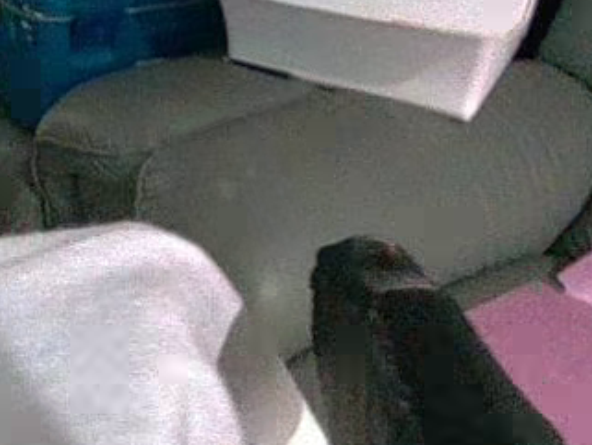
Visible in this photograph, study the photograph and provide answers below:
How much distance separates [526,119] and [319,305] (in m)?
0.784

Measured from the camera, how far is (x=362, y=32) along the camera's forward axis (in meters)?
0.748

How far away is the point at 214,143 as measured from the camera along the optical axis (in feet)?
2.292

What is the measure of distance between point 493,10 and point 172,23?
38.2 cm

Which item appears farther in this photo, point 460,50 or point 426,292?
point 460,50

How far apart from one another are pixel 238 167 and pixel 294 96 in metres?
0.152

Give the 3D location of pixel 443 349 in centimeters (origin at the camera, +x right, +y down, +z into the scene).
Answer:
(1.3, 1.2, 7.1)

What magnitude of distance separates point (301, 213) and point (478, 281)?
0.771ft

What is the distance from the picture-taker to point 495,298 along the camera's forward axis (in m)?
0.769

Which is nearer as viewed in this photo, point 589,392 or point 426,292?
point 426,292

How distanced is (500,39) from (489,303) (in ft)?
0.821

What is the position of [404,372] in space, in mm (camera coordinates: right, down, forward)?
(9, 13, 68)

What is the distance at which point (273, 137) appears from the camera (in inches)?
27.98

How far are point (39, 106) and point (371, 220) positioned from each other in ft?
1.341

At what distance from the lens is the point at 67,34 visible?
80.4 cm

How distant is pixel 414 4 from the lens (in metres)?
0.692

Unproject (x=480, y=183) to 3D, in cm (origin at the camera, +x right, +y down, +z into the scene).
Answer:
(17.7, -3.7, 76.7)

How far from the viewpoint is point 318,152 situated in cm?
70.4

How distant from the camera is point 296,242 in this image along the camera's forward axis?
2.100ft

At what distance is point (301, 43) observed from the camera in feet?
2.569
